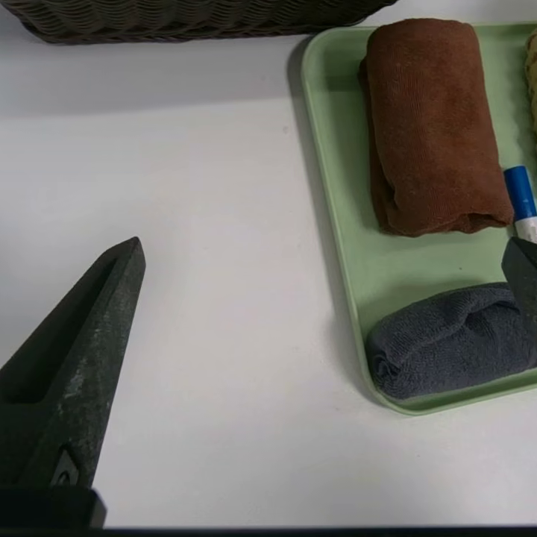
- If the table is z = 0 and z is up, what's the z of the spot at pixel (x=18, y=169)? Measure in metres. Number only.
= 0.000
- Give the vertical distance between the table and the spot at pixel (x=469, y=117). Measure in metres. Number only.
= 0.048
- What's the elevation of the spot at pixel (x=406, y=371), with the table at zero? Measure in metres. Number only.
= 0.050
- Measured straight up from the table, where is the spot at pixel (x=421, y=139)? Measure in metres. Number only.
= 0.054
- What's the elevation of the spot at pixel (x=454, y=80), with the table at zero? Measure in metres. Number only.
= 0.054
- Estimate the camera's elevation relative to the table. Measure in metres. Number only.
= 0.300
